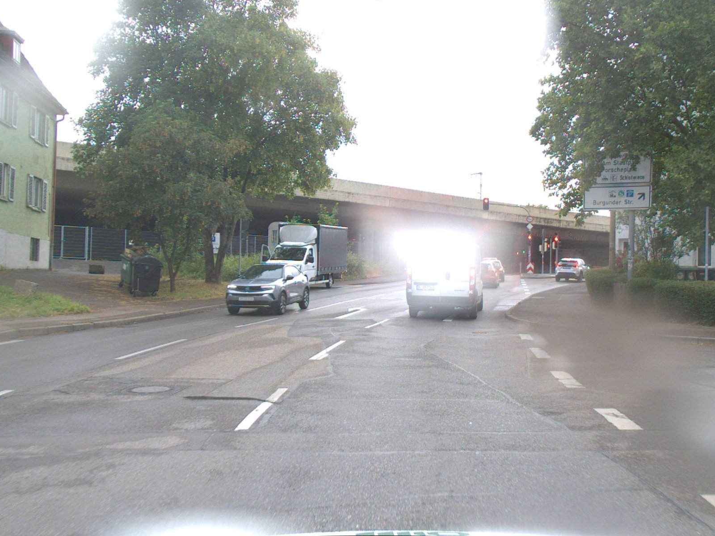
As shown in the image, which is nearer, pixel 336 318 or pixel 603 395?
pixel 603 395

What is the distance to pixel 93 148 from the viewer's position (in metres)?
31.5

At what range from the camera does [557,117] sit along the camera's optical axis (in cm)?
2521

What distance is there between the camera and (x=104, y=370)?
428 inches

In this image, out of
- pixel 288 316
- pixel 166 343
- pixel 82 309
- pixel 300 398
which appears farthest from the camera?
pixel 288 316

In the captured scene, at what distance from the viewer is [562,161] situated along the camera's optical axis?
929 inches

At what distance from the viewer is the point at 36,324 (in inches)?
665

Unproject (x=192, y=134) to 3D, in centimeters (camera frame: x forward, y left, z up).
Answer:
(2720, 617, 478)

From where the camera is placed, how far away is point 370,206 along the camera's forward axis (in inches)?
2537

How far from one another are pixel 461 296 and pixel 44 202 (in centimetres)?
2173

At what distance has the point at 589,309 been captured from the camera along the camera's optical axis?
22.7 m

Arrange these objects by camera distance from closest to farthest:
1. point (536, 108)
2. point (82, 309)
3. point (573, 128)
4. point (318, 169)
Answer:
point (82, 309)
point (573, 128)
point (536, 108)
point (318, 169)

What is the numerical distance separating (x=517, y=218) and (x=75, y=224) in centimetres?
4695

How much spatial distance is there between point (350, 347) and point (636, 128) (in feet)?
35.0

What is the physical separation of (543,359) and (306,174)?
23181mm

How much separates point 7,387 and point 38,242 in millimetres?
25836

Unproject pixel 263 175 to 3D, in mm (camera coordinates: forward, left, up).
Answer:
(35036, 4551, 4273)

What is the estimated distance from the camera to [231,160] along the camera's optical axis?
30.5m

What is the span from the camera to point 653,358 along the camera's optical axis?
12.3 m

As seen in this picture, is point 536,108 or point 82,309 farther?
point 536,108

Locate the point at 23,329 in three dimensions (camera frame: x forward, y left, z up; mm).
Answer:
(15772, 7215, -1273)

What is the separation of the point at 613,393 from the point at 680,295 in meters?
10.4

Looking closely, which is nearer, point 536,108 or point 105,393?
point 105,393
